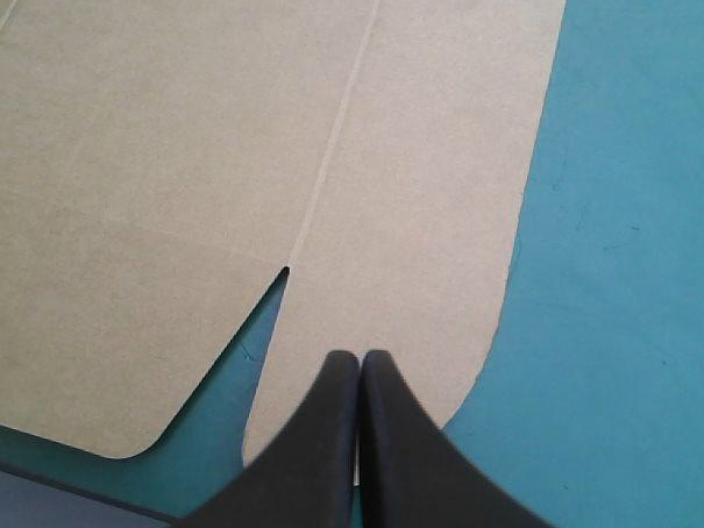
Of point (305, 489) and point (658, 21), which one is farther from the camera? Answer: Point (658, 21).
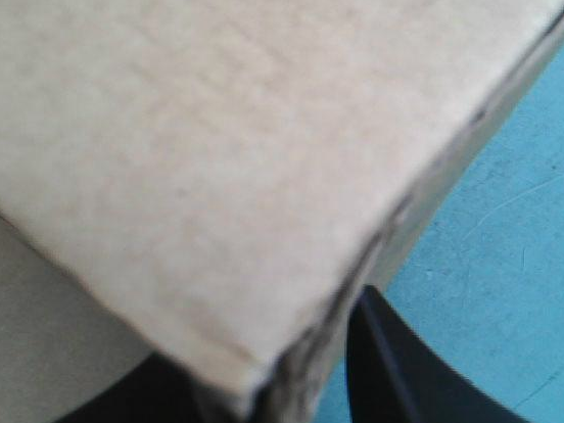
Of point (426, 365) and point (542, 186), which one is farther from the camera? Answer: Point (542, 186).
